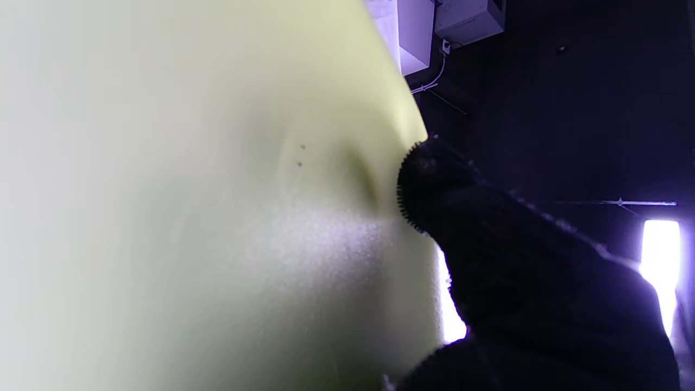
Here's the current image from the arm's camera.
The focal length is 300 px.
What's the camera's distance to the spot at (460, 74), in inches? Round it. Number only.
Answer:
89
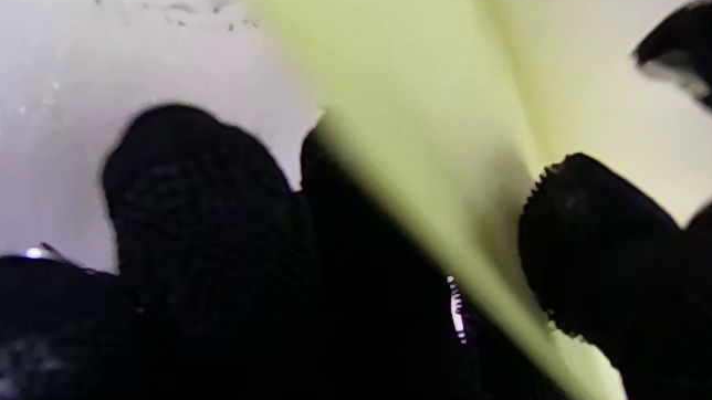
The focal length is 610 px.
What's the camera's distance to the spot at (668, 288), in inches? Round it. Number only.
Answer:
3
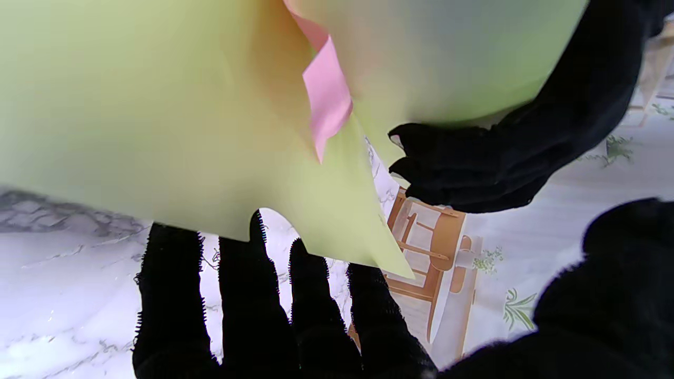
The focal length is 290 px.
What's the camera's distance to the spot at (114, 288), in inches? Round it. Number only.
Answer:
6
